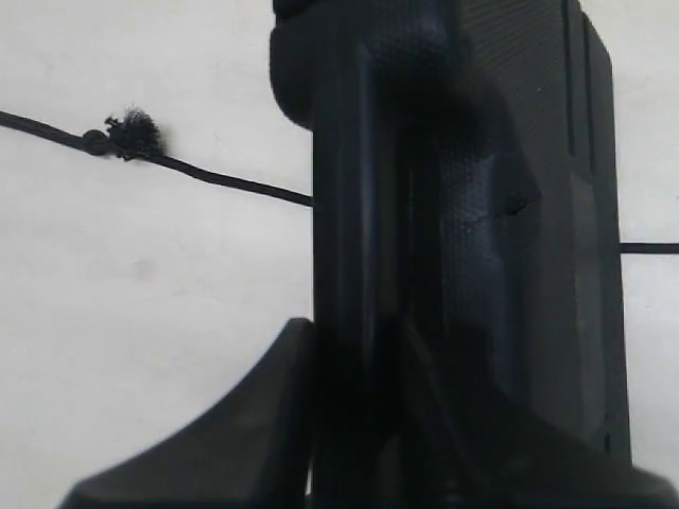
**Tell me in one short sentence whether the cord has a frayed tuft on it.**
Yes, there is a frayed tuft beside a knot in the cord.

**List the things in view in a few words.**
Dark textured plastic object, knotted cord, gripper fingers, pale surface.

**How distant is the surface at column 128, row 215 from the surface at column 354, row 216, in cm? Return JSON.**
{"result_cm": 31.3}

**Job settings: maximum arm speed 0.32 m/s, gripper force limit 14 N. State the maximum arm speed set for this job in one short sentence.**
The maximum arm speed is 0.32 m/s.

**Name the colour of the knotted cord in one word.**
Black

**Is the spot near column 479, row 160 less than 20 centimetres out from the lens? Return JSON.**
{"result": true}

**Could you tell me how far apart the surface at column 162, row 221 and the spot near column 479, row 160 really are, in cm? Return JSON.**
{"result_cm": 29.0}

